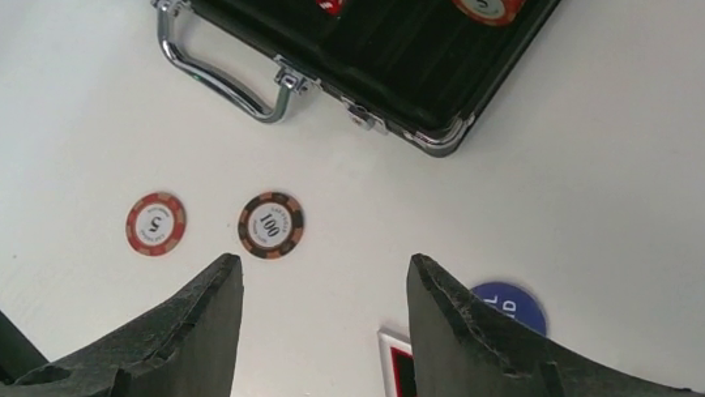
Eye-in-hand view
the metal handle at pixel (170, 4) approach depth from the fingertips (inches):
9.3
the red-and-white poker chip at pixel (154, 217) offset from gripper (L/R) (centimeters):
left 10.9
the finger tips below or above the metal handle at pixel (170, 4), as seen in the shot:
below
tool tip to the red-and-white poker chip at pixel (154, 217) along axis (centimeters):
13.3
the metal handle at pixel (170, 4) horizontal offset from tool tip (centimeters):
left 9.9
